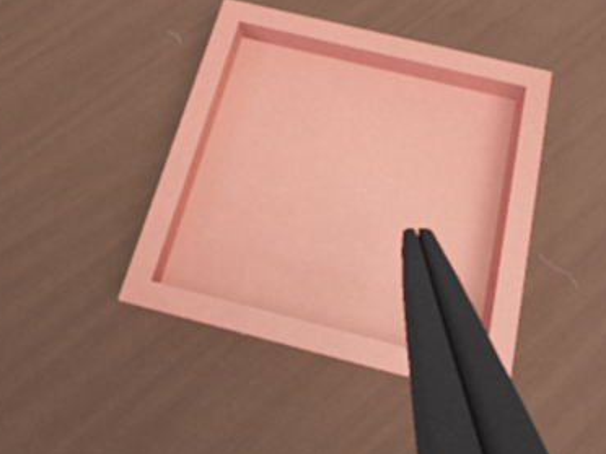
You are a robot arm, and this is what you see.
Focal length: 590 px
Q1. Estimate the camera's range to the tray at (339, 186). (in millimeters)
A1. Its depth is about 175 mm.

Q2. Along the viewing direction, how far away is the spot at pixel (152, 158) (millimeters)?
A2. About 181 mm from the camera.

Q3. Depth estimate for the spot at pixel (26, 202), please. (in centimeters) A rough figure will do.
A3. Somewhere near 18 cm.

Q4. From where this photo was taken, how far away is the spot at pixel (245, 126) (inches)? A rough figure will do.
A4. Around 7 in.

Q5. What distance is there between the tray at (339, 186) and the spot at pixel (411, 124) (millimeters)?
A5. Roughly 30 mm in a straight line.

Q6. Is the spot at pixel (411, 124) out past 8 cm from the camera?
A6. Yes

